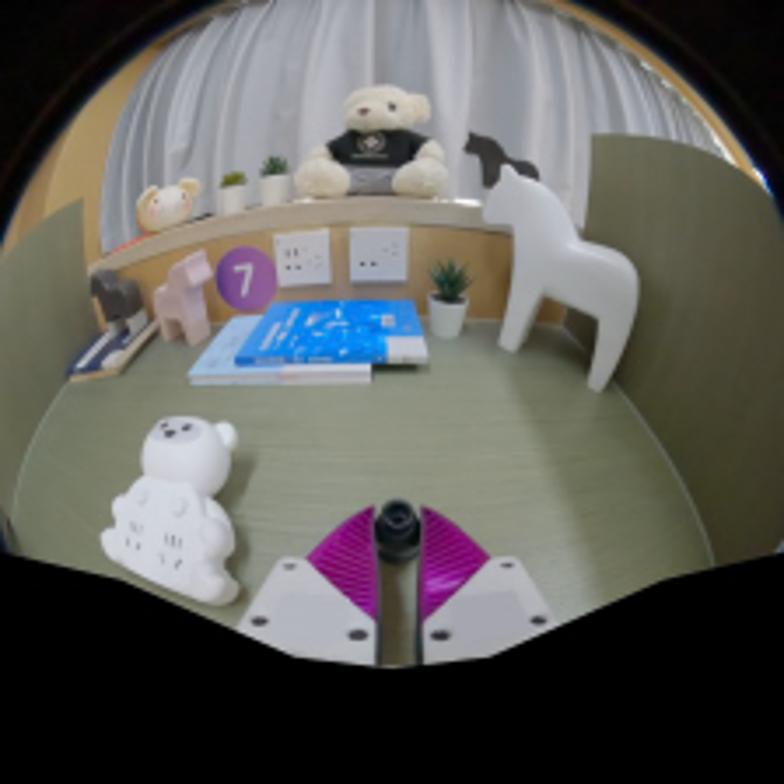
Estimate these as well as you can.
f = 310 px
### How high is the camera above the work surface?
around 21 cm

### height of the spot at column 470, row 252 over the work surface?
around 12 cm

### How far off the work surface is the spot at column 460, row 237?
around 14 cm

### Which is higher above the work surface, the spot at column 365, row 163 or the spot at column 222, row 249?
the spot at column 365, row 163

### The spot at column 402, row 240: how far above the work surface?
around 13 cm

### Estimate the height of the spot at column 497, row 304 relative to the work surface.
around 3 cm

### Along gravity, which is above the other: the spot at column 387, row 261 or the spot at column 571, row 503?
the spot at column 387, row 261

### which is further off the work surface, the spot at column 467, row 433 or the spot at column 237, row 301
the spot at column 237, row 301

